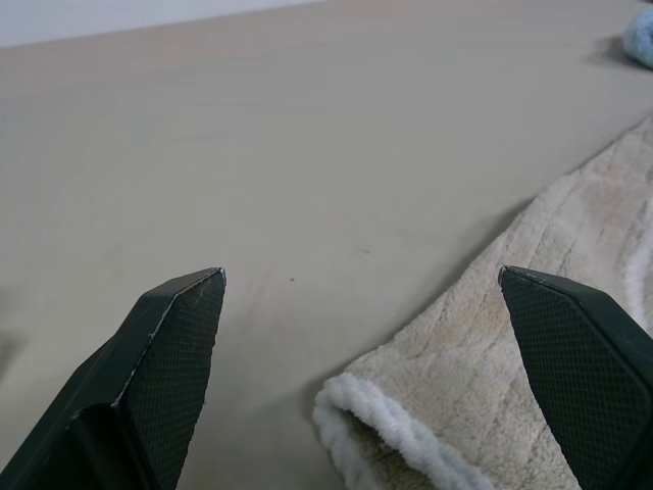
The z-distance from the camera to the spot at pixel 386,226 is 21.8 centimetres.
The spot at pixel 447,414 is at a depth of 13.1 centimetres.
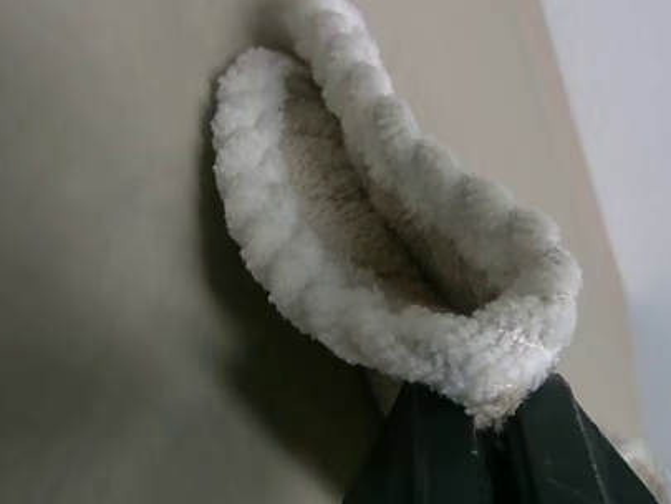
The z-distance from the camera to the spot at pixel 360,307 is 9.1 centimetres.
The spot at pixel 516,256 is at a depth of 8.3 centimetres.
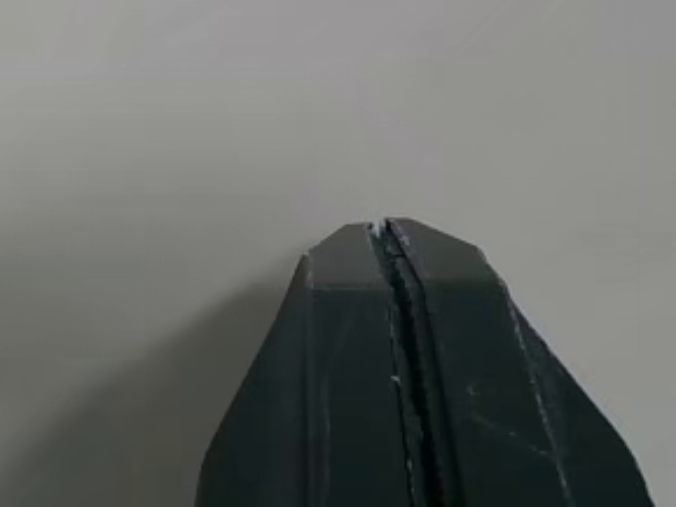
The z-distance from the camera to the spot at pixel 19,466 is 9.1 centimetres.
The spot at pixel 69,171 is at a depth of 11.4 centimetres.
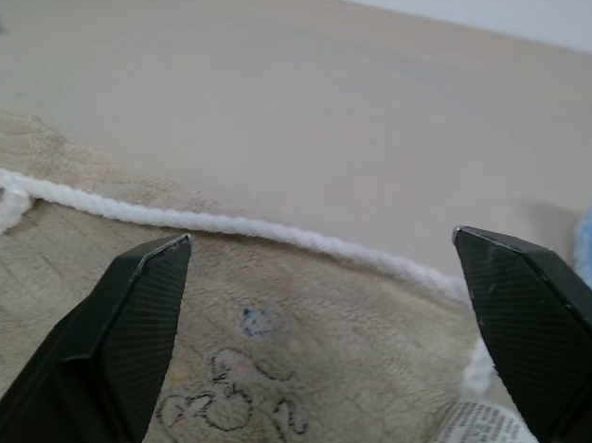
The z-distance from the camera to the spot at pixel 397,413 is 13.3 centimetres.
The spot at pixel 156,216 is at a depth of 19.0 centimetres.
